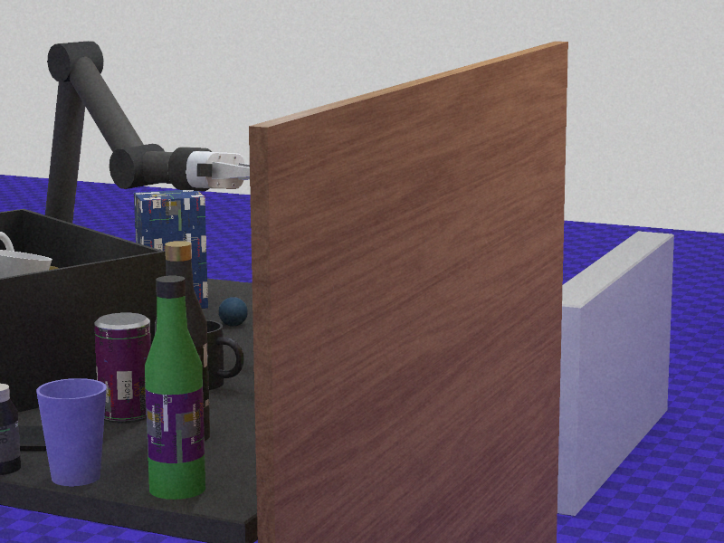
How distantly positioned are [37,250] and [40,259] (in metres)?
0.27

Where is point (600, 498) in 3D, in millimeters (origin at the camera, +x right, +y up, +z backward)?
(525, -499, -3575)

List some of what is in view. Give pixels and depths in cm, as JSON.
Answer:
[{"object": "cup", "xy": [73, 429], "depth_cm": 172.4}, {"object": "can", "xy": [123, 364], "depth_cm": 193.0}]

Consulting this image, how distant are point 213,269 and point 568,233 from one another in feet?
4.76

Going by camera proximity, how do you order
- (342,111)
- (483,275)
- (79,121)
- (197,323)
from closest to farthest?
(342,111), (197,323), (483,275), (79,121)

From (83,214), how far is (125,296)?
4734 millimetres

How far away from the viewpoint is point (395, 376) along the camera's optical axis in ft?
6.12

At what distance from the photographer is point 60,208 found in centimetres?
243.8

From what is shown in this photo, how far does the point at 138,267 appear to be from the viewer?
6.786 ft

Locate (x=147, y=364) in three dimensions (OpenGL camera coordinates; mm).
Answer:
(-223, -97, -1690)

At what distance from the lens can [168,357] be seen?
5.503 ft

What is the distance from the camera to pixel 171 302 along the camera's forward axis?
1.67m

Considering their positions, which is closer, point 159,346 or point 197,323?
point 159,346

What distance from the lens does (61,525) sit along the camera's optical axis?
344.0 cm

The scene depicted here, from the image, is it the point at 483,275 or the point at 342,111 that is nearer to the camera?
the point at 342,111

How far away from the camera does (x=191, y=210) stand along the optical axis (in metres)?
2.44

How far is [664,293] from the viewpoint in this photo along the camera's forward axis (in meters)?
4.02

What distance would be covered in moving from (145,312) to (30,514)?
155.2 centimetres
